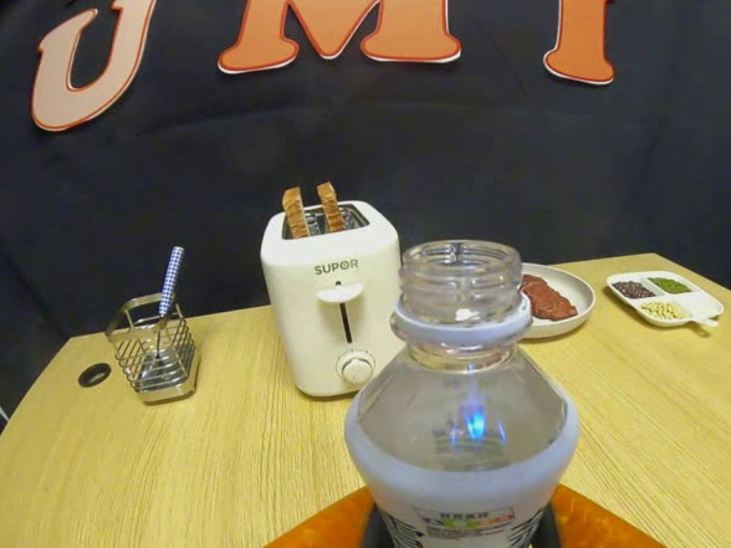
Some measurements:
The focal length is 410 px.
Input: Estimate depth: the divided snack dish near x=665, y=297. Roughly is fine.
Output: 19 in
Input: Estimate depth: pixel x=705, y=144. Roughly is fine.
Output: 27 in
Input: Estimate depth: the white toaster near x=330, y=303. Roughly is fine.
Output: 13 in
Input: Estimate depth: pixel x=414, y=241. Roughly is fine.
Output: 26 in
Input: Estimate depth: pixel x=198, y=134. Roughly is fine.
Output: 21 in
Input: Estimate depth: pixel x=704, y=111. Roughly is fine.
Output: 25 in
